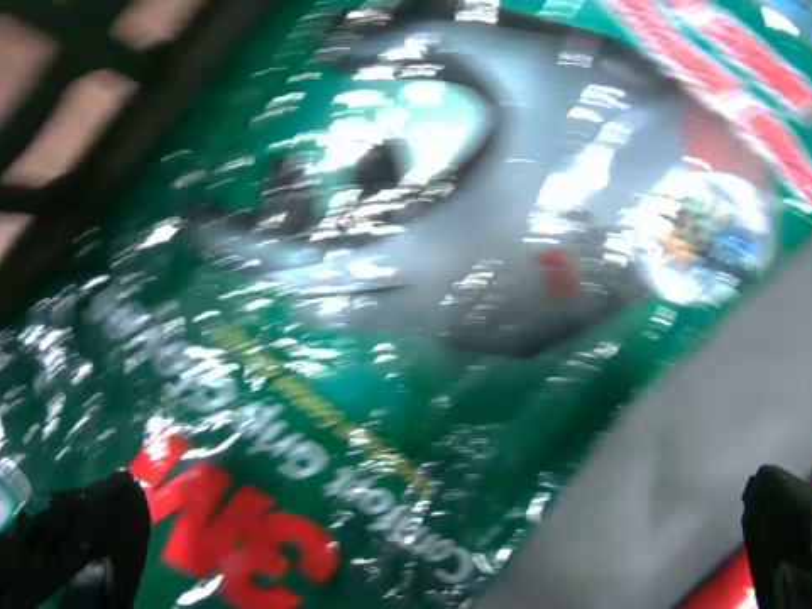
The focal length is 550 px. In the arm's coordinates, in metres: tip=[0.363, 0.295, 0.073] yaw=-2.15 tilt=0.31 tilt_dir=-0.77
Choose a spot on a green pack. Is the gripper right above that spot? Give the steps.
Green pack: at (471, 197)
Where the gripper would land: (447, 423)
Error right in the image ≈ 0.005 m
Error up in the image ≈ 0.054 m
Image right, in the arm's axes = (cos(yaw), sin(yaw)) = (cos(-2.15), sin(-2.15)) = (-0.547, -0.837)
Image up, in the arm's axes = (-sin(yaw), cos(yaw)) = (0.837, -0.547)
Move = error right * image right + error up * image up = 0.005 * (-0.547, -0.837) + 0.054 * (0.837, -0.547) = (0.042, -0.034) m
New position = tip + move = (0.363, 0.295) + (0.042, -0.034) = (0.405, 0.261) m
Length of the move = sqrt(0.042^2 + (-0.034)^2) = 0.054 m
Lined up (within 0.02 m)? 0.054 >= 0.02, so no
